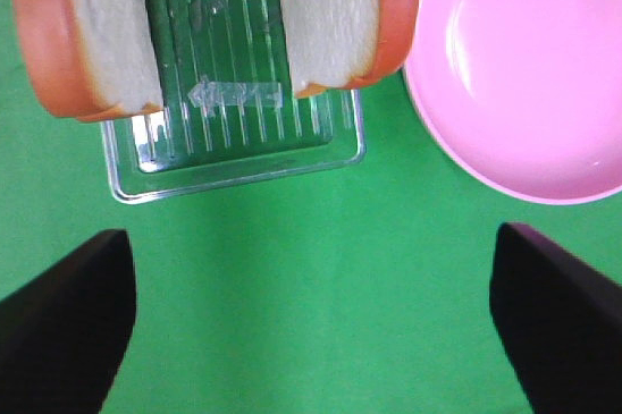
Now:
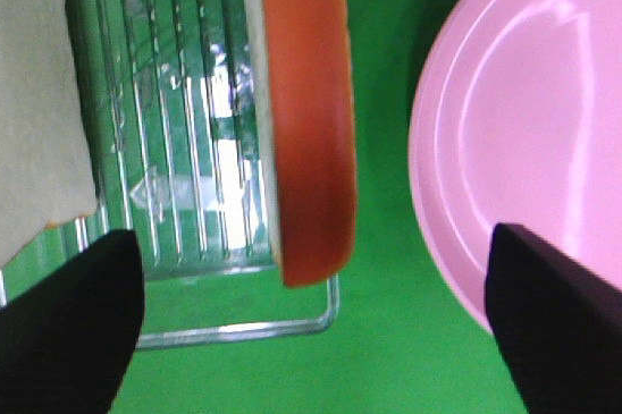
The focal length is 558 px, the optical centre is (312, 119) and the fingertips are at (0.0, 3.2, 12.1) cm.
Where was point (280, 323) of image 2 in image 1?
[318, 165]
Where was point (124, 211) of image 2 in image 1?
[181, 110]
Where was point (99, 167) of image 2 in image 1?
[162, 76]
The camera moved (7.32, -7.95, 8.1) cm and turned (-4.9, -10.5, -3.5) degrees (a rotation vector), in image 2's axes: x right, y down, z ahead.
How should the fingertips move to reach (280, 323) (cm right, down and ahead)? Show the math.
Same point in image 1: (318, 165)
Lens distortion: small
Corrected for the turn = (318, 165) rotated by (4.9, 10.5, 3.5) degrees = (420, 121)
Disparity in y = 121 - 323 = -202 px
Pixels from centre = 121 - 119 = 2 px
Depth = (focal length * move down - pixels from centre * move ahead) / disparity = (558 * (-7.95) - 2 * 8.1) / (-202) = (-4436.1 - 16.2) / (-202) = -4452.3 / (-202) = 22.0 cm
Right of the camera = (x - centre x) * depth / focal length = (280 - 312) * 22.0 / 558 = -1.3 cm
Down from the camera = (y - centre y) * depth / focal length = (323 - 119) * 22.0 / 558 = 8.0 cm
From the fingertips = (right, down, depth) - fingertips = (-1.3, 8.0, 22.0) - (0.0, 3.2, 12.1) = (-1.3, 4.8, 9.9) cm
If I closed now, would that point be between the fingertips? no
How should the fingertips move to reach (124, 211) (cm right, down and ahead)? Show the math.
Same point in image 1: (181, 110)
Lens distortion: small
Corrected for the turn = (181, 110) rotated by (4.9, 10.5, 3.5) degrees = (287, 58)
Disparity in x = 287 - 124 = 163 px
Pixels from centre = 287 - 312 = -25 px
Depth = (focal length * move right - pixels from centre * move ahead) / disparity = (558 * 7.32 - (-25) * 8.1) / 163 = (4084.56 - (-202.5)) / 163 = 4287.06 / 163 = 26.3 cm
Right of the camera = (x - centre x) * depth / focal length = (124 - 312) * 26.3 / 558 = -8.9 cm
Down from the camera = (y - centre y) * depth / focal length = (211 - 119) * 26.3 / 558 = 4.3 cm
From the fingertips = (right, down, depth) - fingertips = (-8.9, 4.3, 26.3) - (0.0, 3.2, 12.1) = (-8.9, 1.1, 14.2) cm
If I closed now, would that point be between the fingertips? no
